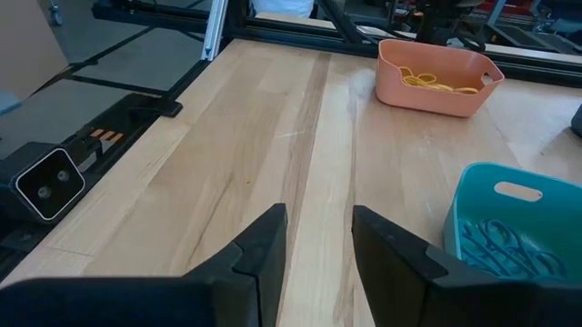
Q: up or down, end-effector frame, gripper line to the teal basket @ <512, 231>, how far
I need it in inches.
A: In the eye-in-hand camera, the up/down gap between the gripper's aim and the teal basket @ <512, 231> is 3.1 in down.
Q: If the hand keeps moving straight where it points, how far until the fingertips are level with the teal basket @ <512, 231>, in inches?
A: Along the tool axis, the teal basket @ <512, 231> sits beyond the tool tip by 4.4 in.
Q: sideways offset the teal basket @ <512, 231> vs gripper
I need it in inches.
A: Seen from the wrist camera, the teal basket @ <512, 231> is offset from the fingertips by 6.8 in right.
